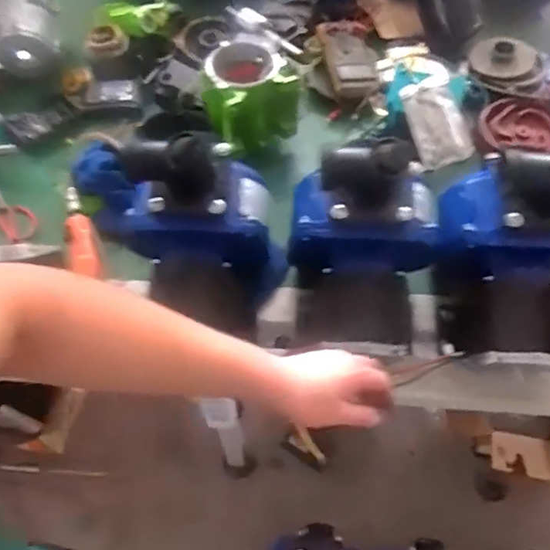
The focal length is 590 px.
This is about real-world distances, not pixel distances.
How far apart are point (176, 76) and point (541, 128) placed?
66.8 cm

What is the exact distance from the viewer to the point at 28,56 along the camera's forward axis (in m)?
1.191

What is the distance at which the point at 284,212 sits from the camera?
1.185 metres

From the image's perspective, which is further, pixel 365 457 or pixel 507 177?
pixel 365 457

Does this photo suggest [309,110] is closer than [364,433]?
Yes

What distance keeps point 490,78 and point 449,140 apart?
212mm

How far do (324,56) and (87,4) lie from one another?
81.6 centimetres

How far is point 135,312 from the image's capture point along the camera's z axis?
52.2 centimetres

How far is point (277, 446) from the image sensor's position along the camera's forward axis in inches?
61.16

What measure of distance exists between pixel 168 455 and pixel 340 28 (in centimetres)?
111.8

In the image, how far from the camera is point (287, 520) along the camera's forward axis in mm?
1473

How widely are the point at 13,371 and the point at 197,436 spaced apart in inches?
44.43

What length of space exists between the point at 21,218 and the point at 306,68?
0.595 metres

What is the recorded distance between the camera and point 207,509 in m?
1.524

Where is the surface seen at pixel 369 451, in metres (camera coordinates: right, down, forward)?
(0.230, 0.430, 1.479)

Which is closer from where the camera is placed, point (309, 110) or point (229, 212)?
point (229, 212)

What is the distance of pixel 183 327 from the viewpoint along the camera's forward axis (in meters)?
0.546

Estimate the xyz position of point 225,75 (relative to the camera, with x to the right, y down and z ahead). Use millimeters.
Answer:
(-85, -343, 1006)

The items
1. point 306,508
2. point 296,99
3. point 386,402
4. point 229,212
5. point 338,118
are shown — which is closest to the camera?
point 386,402

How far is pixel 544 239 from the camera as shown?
738 millimetres

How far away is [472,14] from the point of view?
1118 millimetres

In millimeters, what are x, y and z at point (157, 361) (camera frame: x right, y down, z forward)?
(-107, 78, 536)

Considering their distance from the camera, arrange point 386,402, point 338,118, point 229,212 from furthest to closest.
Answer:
1. point 338,118
2. point 229,212
3. point 386,402
